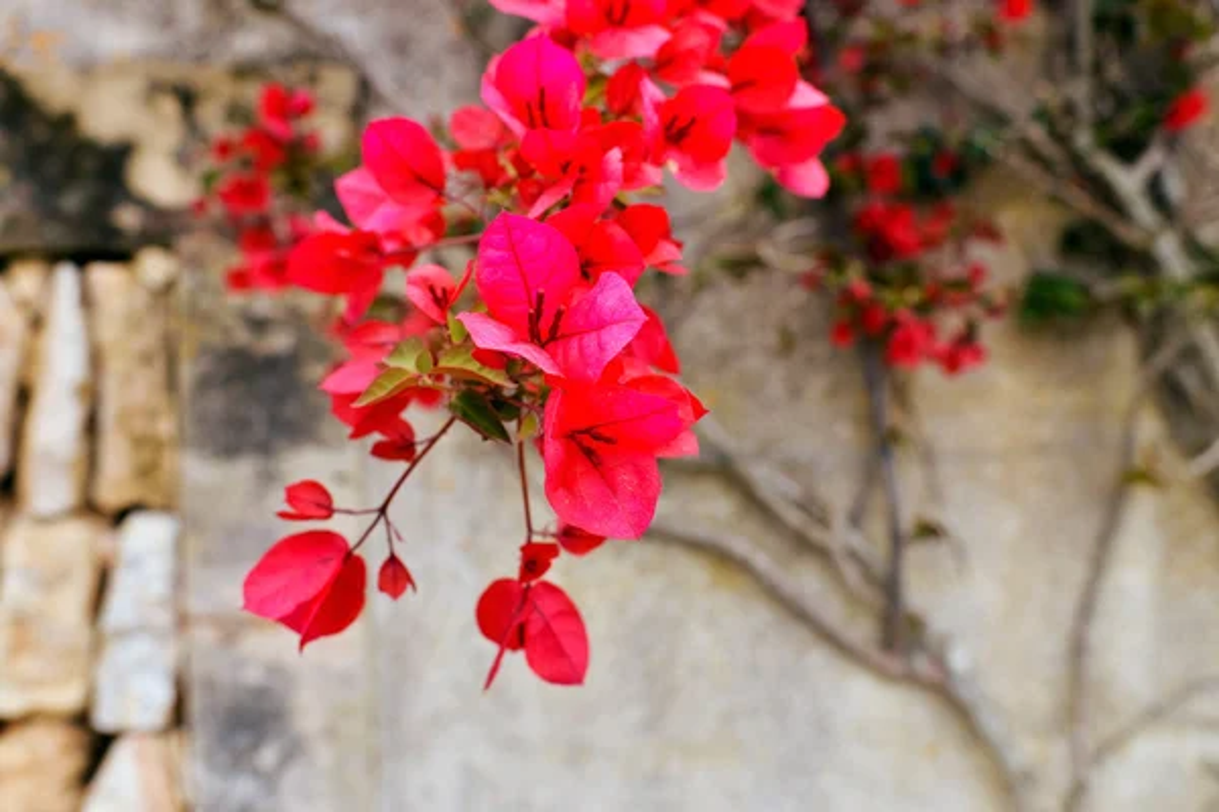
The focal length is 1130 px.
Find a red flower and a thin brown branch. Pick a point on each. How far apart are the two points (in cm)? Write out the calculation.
Red flower: pixel (547, 303), depth ≈ 29.0 cm
Thin brown branch: pixel (1100, 573), depth ≈ 75.6 cm
Difference in the image plane ≈ 37.2 cm
Depth difference = 75.6 − 29.0 = 46.6 cm
Total distance = √(difference in the image plane² + depth difference²) = √(37.2² + 46.6²) = 59.6 cm
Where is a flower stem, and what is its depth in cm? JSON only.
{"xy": [401, 482], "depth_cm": 31.6}
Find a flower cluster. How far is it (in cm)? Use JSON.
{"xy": [909, 266], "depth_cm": 74.1}
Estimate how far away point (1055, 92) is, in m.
0.76
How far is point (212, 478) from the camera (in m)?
0.72
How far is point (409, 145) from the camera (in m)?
0.33
